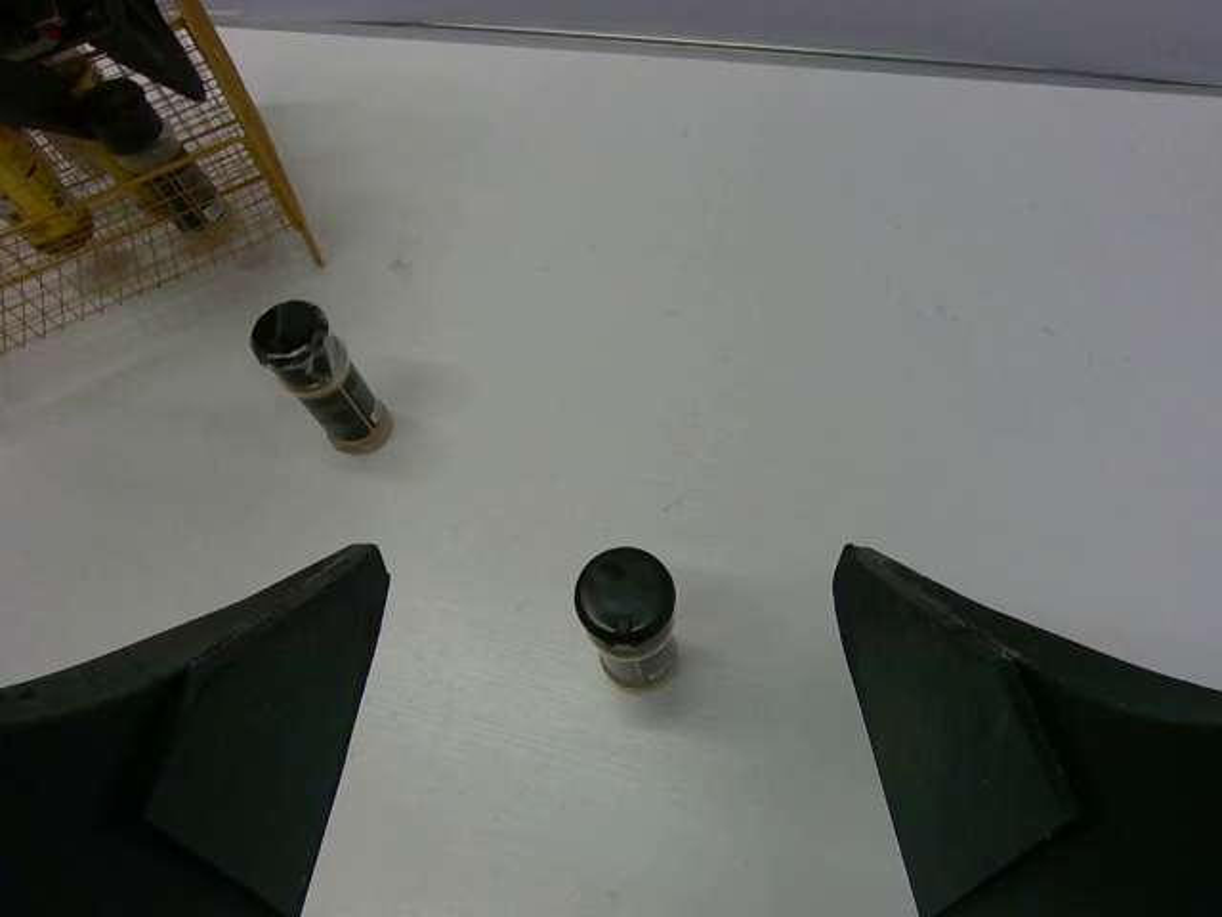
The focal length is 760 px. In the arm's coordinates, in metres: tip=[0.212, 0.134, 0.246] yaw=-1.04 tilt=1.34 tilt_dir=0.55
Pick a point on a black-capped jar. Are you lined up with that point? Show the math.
Black-capped jar: pixel (625, 587)
Going straight down, the gripper lands at: (655, 736)
Gap right in the picture ~ -0.006 m
Gap up in the picture ~ 0.044 m
Picture right, in the arm's axes = (cos(yaw), sin(yaw)) = (cos(-1.04), sin(-1.04)) = (0.506, -0.862)
Picture up, in the arm's axes = (-sin(yaw), cos(yaw)) = (0.862, 0.506)
Move = gap right * picture right + gap up * picture up = -0.006 * (0.506, -0.862) + 0.044 * (0.862, 0.506) = (0.035, 0.027) m
Target = tip + move = (0.212, 0.134) + (0.035, 0.027) = (0.247, 0.161) m
Length of the move = sqrt(0.035**2 + 0.027**2) = 0.044 m
Lined up (within 0.02 m)? 0.044 >= 0.02, so no
